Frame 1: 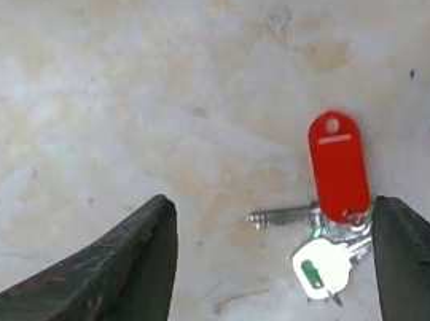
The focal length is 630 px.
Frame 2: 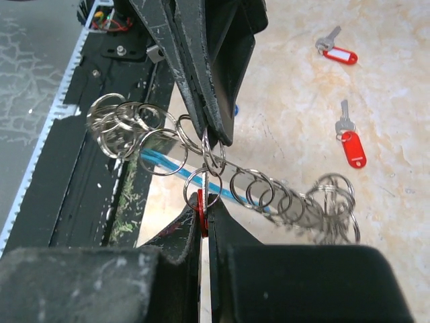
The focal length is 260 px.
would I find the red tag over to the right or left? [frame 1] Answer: right
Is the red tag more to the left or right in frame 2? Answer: right
